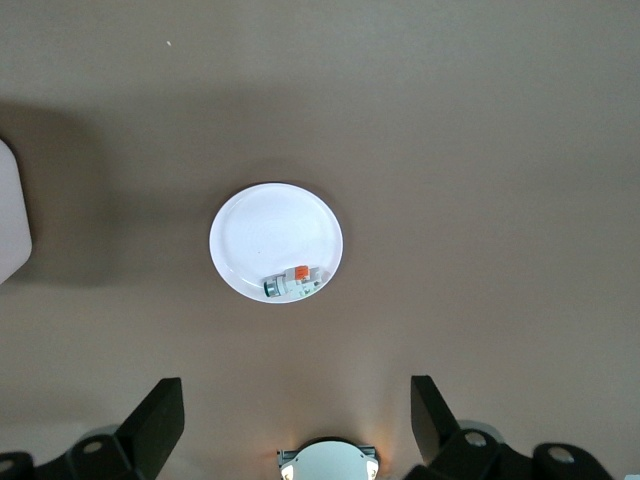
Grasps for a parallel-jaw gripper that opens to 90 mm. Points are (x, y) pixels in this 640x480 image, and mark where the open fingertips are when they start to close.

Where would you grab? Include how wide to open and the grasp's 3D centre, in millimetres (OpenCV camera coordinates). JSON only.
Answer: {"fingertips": [[289, 308], [291, 257]], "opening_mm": 87, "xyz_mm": [-46, 62, 572]}

